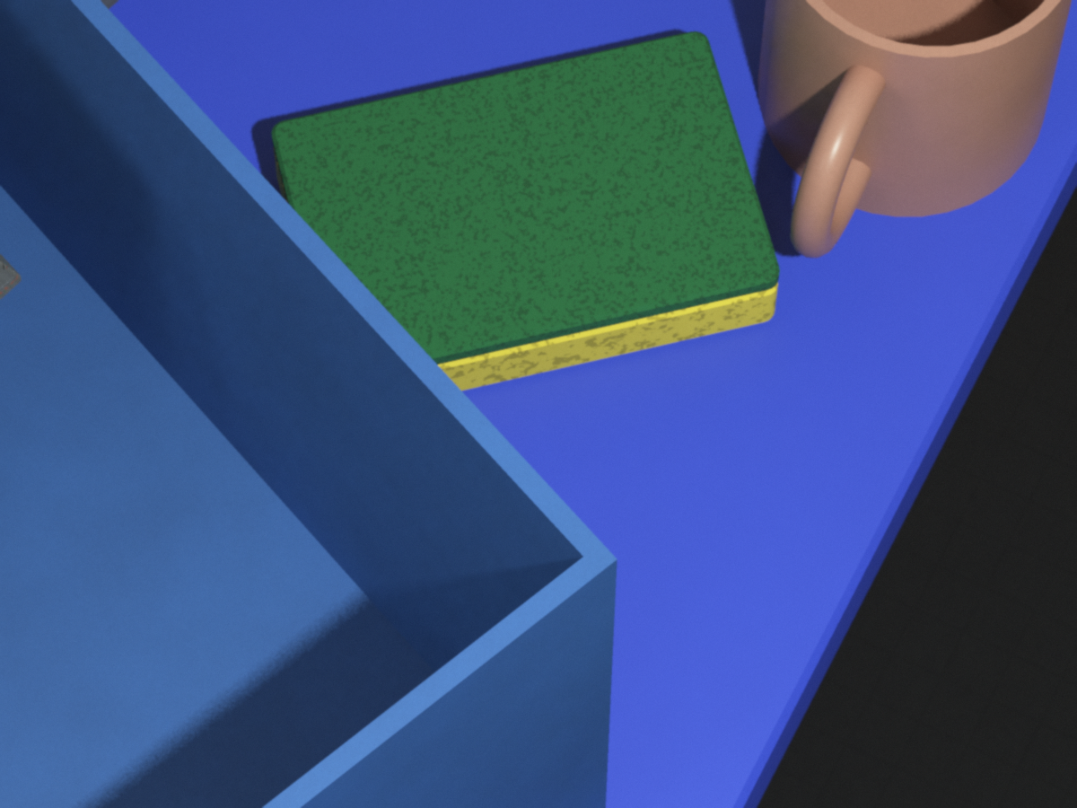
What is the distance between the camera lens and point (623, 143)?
3.298ft

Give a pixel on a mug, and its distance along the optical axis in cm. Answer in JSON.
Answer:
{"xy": [903, 102], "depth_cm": 97.2}

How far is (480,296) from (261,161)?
0.081m

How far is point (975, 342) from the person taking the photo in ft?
3.312

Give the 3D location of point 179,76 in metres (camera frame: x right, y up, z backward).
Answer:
(-0.094, 0.085, -1.042)

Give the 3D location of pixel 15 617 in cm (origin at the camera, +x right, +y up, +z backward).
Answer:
(-12.8, -5.2, -97.4)

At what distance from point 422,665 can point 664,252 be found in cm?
12.0

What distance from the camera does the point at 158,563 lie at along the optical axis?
980mm

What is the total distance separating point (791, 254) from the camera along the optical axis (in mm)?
1020

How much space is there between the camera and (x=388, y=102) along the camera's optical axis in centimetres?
101.0

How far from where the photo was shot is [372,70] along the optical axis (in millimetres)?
1043

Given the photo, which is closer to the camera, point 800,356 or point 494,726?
point 494,726

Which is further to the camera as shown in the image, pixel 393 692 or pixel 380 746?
pixel 393 692

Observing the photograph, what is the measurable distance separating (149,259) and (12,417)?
0.077 meters

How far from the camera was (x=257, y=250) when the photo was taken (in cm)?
85.8

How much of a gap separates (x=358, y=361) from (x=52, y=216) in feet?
0.581

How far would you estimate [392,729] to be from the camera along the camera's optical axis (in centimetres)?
78.4
